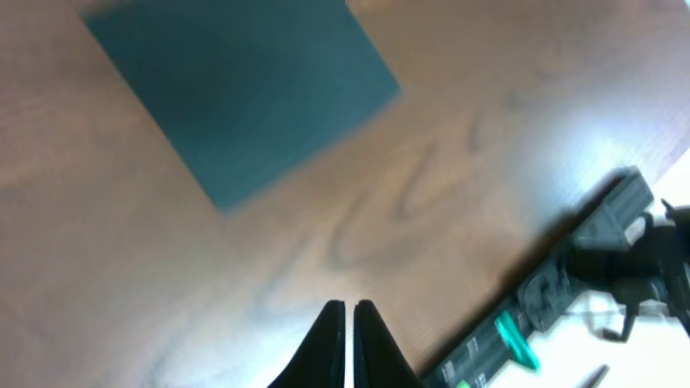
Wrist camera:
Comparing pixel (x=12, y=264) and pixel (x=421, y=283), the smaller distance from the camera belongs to pixel (x=12, y=264).
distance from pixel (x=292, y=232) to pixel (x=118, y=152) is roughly 18.5 cm
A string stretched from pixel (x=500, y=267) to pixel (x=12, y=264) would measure 50.9 cm.
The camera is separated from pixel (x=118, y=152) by 33.1 cm.
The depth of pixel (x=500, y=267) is 45.0 cm.
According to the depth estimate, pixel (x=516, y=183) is 47.2 cm from the camera.
